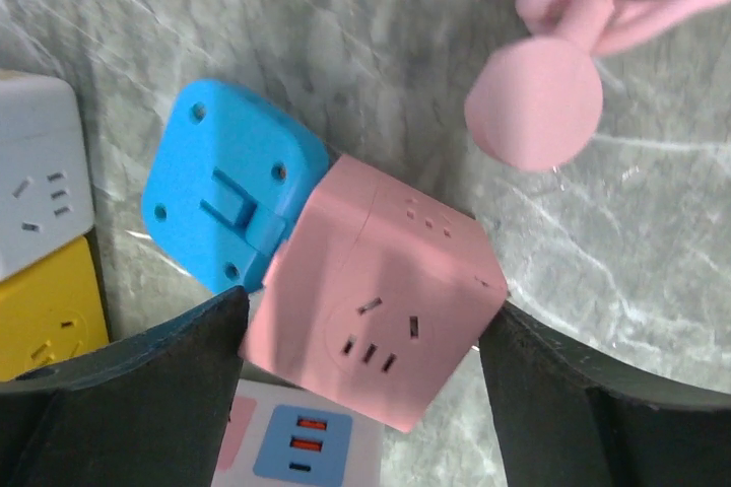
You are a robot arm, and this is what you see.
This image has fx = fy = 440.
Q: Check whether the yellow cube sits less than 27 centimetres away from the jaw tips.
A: yep
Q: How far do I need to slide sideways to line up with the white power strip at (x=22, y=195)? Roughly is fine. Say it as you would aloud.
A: left eleven centimetres
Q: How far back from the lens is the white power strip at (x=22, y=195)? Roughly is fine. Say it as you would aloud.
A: fourteen centimetres
